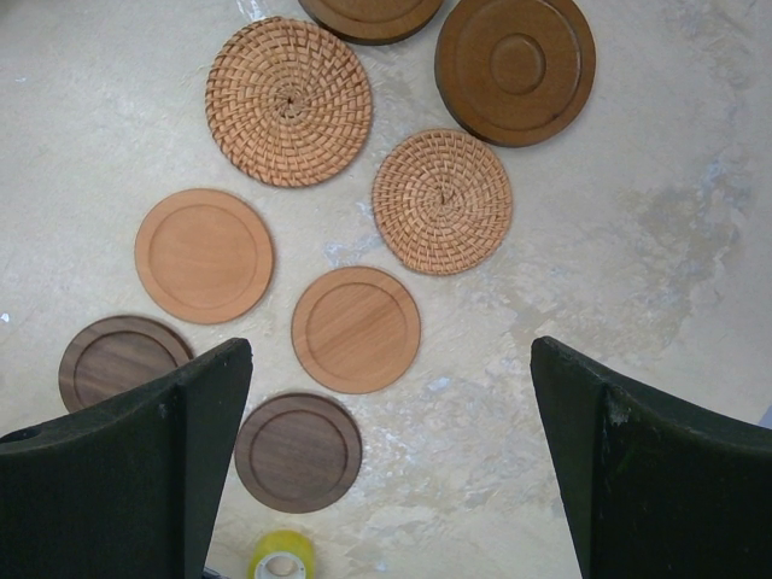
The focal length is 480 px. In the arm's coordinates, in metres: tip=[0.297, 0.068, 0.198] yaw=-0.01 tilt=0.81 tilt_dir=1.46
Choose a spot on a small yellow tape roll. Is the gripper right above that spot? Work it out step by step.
Small yellow tape roll: at (287, 549)
Going straight down, the gripper lands at: (365, 295)
Offset right in the picture ≈ -0.057 m
Offset up in the picture ≈ -0.180 m
Picture right, in the arm's axes = (cos(yaw), sin(yaw)) = (cos(-0.01), sin(-0.01)) = (1.000, -0.010)
Picture up, in the arm's axes = (-sin(yaw), cos(yaw)) = (0.010, 1.000)
Move = offset right * picture right + offset up * picture up = -0.057 * (1.000, -0.010) + (-0.180) * (0.010, 1.000) = (-0.059, -0.179) m
New position = tip + move = (0.297, 0.068) + (-0.059, -0.179) = (0.238, -0.111) m
Distance to move = sqrt((-0.059)^2 + (-0.179)^2) = 0.188 m
Lined up (within 0.02 m)? 0.188 >= 0.02, so no
